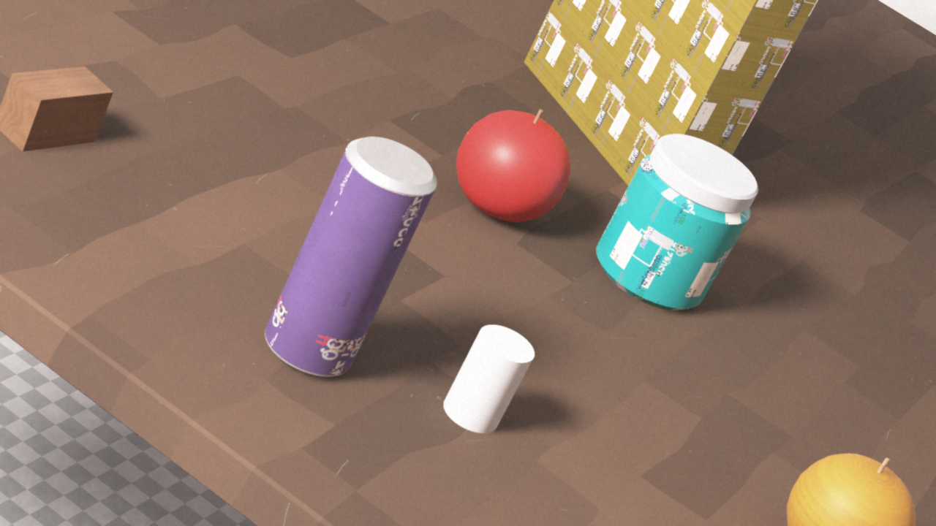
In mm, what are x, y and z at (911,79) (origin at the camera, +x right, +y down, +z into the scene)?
(437, -181, 2035)

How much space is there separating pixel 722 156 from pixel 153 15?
0.412 meters

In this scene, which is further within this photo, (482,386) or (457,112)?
(457,112)

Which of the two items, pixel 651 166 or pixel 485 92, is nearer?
pixel 651 166

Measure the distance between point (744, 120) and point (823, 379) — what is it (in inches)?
8.48

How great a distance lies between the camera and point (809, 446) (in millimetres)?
1330

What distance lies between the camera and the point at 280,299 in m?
1.156

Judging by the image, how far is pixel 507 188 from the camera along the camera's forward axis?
1.374 metres

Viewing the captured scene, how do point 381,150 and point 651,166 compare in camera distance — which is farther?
point 651,166

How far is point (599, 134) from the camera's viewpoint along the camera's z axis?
157.9 cm

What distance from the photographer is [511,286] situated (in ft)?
4.410

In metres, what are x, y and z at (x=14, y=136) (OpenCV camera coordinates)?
(-0.271, -0.075, 1.235)

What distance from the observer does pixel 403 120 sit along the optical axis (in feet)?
4.865

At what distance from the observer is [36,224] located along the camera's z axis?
117.3 cm

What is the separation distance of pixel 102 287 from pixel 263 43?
391 millimetres

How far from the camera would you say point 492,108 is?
5.134 ft

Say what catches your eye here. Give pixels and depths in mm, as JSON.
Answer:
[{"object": "cylinder", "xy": [488, 378], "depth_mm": 1164}, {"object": "block", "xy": [53, 108], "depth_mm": 1229}]

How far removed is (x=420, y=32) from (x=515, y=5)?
0.159 meters
